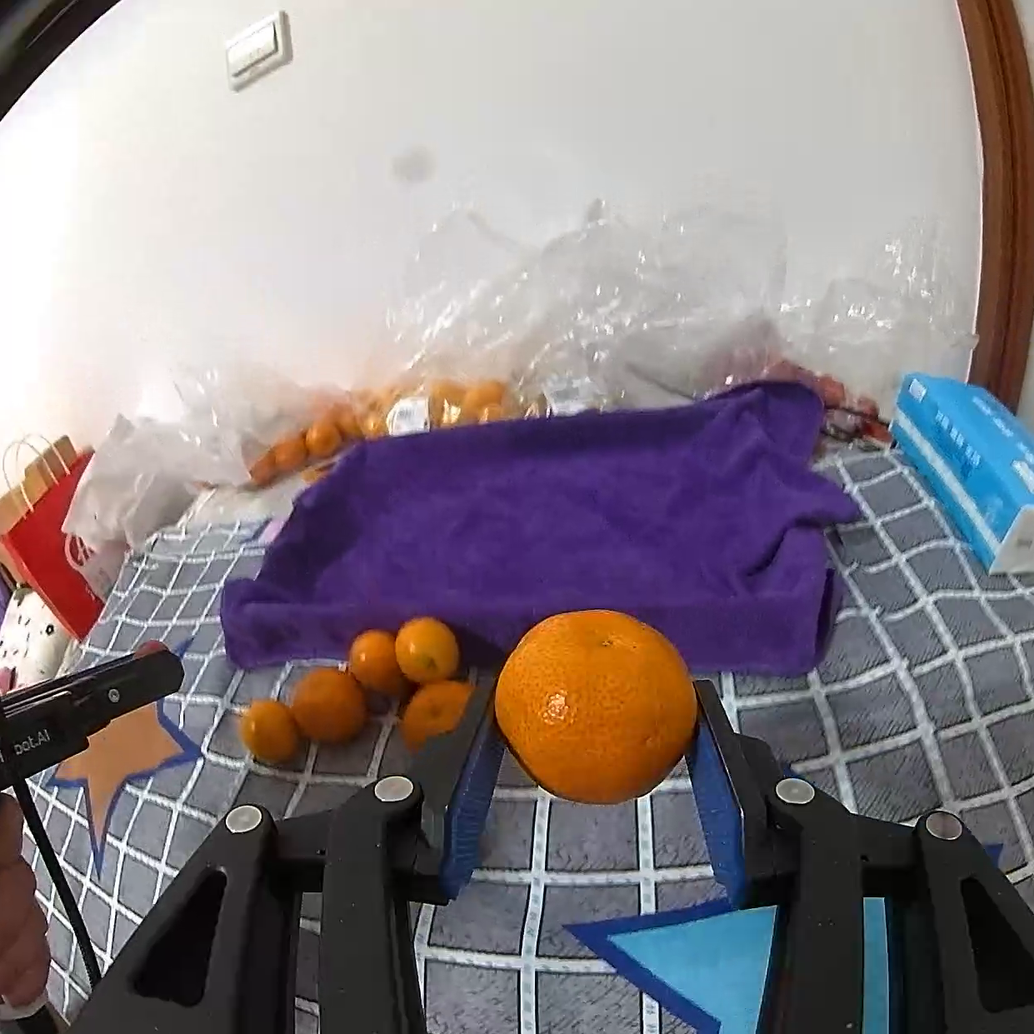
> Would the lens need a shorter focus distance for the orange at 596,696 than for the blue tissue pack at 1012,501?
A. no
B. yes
B
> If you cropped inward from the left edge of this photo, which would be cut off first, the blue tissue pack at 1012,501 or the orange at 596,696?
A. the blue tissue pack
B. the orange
B
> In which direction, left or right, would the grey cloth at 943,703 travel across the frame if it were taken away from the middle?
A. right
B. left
A
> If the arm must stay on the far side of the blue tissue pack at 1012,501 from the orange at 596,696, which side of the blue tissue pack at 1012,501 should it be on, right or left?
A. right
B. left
A
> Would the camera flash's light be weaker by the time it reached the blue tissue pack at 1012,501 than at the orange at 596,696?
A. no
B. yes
B
